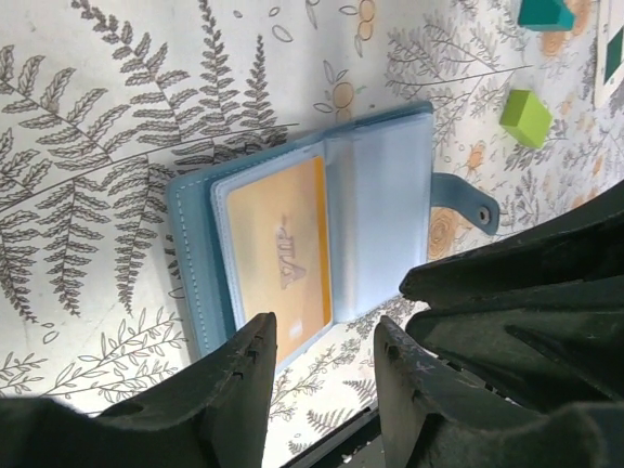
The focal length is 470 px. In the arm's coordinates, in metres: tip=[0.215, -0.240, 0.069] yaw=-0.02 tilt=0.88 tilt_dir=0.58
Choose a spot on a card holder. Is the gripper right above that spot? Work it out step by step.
Card holder: pixel (251, 222)
Going straight down, the gripper lands at: (240, 279)
Gap right in the image: about 0.008 m
Gap up in the image: about 0.021 m
Image right, in the arm's axes = (cos(yaw), sin(yaw)) = (cos(-0.02), sin(-0.02)) = (1.000, -0.020)
Image up, in the arm's axes = (-sin(yaw), cos(yaw)) = (0.020, 1.000)
Move = gap right * image right + gap up * image up = 0.008 * (1.000, -0.020) + 0.021 * (0.020, 1.000) = (0.008, 0.021) m
New position = tip + move = (0.215, -0.240) + (0.008, 0.021) = (0.223, -0.219) m
Length of the move = sqrt(0.008^2 + 0.021^2) = 0.022 m
Lined up (within 0.02 m)? 0.022 >= 0.02, so no
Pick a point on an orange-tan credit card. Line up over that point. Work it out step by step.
Orange-tan credit card: pixel (277, 206)
Going straight down, the gripper lands at: (240, 279)
Gap right in the image: about 0.021 m
Gap up in the image: about 0.024 m
Image right, in the arm's axes = (cos(yaw), sin(yaw)) = (cos(-0.02), sin(-0.02)) = (1.000, -0.020)
Image up, in the arm's axes = (-sin(yaw), cos(yaw)) = (0.020, 1.000)
Move = gap right * image right + gap up * image up = 0.021 * (1.000, -0.020) + 0.024 * (0.020, 1.000) = (0.021, 0.024) m
New position = tip + move = (0.215, -0.240) + (0.021, 0.024) = (0.236, -0.216) m
Length of the move = sqrt(0.021^2 + 0.024^2) = 0.032 m
Lined up before moving (within 0.02 m)? 0.032 >= 0.02, so no
